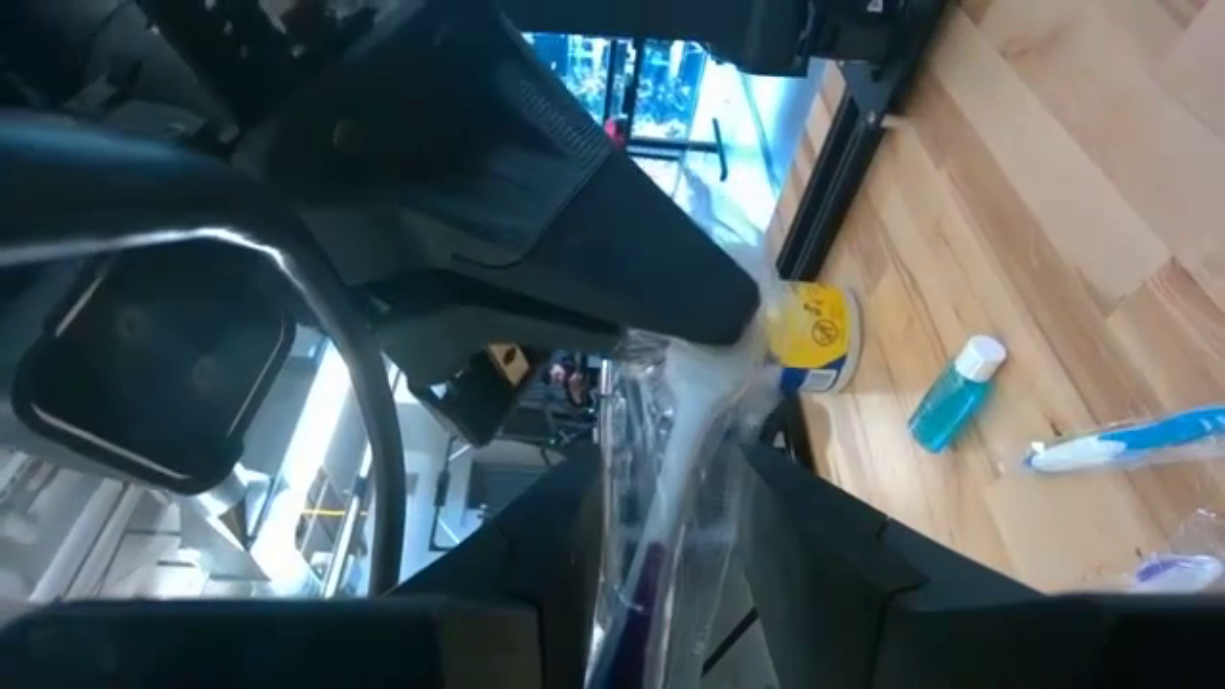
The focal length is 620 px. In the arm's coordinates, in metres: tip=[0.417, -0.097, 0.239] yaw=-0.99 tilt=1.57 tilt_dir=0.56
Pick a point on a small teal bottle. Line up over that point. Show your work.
Small teal bottle: at (954, 399)
Spot straight below the gripper: (673, 458)
Gap right in the image ≈ -0.077 m, ignoring height (the point only appears right of the landing spot because of the viewpoint)
Gap up in the image ≈ 0.273 m
Image right, in the arm's axes = (cos(yaw), sin(yaw)) = (cos(-0.99), sin(-0.99)) = (0.549, -0.836)
Image up, in the arm's axes = (-sin(yaw), cos(yaw)) = (0.836, 0.549)
Move = gap right · image right + gap up · image up = -0.077 · (0.549, -0.836) + 0.273 · (0.836, 0.549) = (0.186, 0.214) m
New position = tip + move = (0.417, -0.097) + (0.186, 0.214) = (0.603, 0.117) m
Length of the move = √(0.186² + 0.214²) = 0.284 m
Lined up before moving (within 0.02 m)? 0.284 ≥ 0.02, so no
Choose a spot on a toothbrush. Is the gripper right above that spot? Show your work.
Toothbrush: at (1120, 446)
Spot straight below the gripper: (673, 458)
Gap right in the image ≈ -0.051 m, ignoring height (the point only appears right of the landing spot because of the viewpoint)
Gap up in the image ≈ 0.160 m
Image right, in the arm's axes = (cos(yaw), sin(yaw)) = (cos(-0.99), sin(-0.99)) = (0.549, -0.836)
Image up, in the arm's axes = (-sin(yaw), cos(yaw)) = (0.836, 0.549)
Move = gap right · image right + gap up · image up = -0.051 · (0.549, -0.836) + 0.160 · (0.836, 0.549) = (0.106, 0.130) m
New position = tip + move = (0.417, -0.097) + (0.106, 0.130) = (0.523, 0.033) m
Length of the move = √(0.106² + 0.130²) = 0.168 m
Lined up (within 0.02 m)? 0.168 ≥ 0.02, so no
